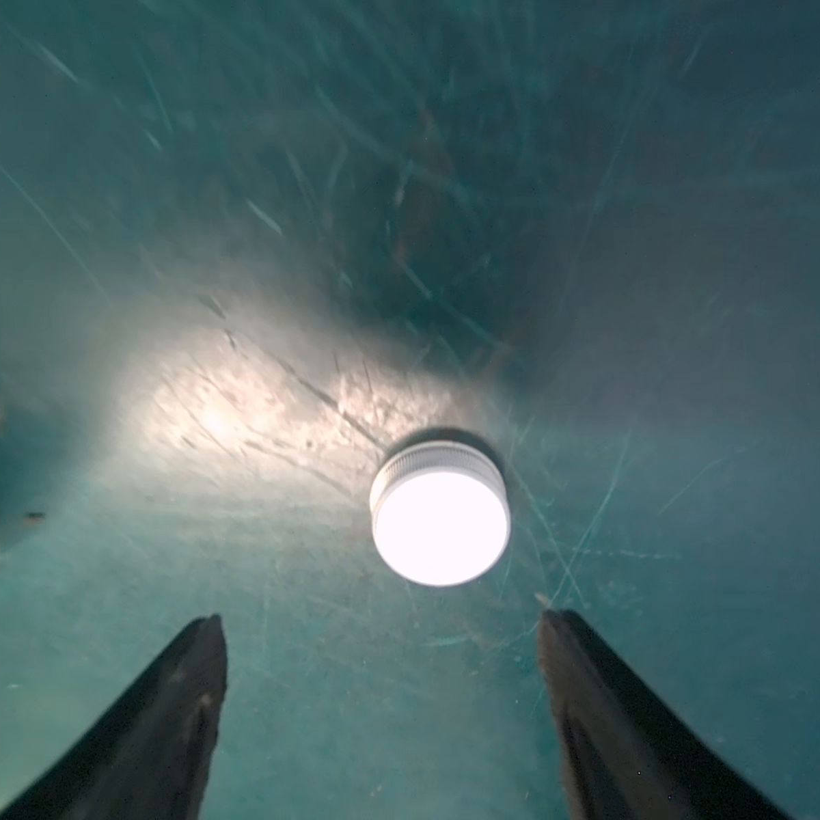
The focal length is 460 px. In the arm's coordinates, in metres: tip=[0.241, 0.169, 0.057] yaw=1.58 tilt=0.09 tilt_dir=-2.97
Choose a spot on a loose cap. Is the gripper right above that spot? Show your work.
Loose cap: at (439, 525)
Going straight down, the gripper lands at: (379, 521)
Offset right in the picture: about 0.017 m
Offset up in the picture: about -0.001 m
Picture right, in the arm's axes = (cos(yaw), sin(yaw)) = (cos(1.58), sin(1.58)) = (-0.009, 1.000)
Picture up, in the arm's axes = (-sin(yaw), cos(yaw)) = (-1.000, -0.009)
Move = offset right * picture right + offset up * picture up = 0.017 * (-0.009, 1.000) + (-0.001) * (-1.000, -0.009) = (0.001, 0.017) m
Goal = tip + move = (0.241, 0.169) + (0.001, 0.017) = (0.242, 0.186) m
Distance to move = sqrt(0.001^2 + 0.017^2) = 0.017 m
Lined up (within 0.02 m)? 0.017 < 0.02, so yes
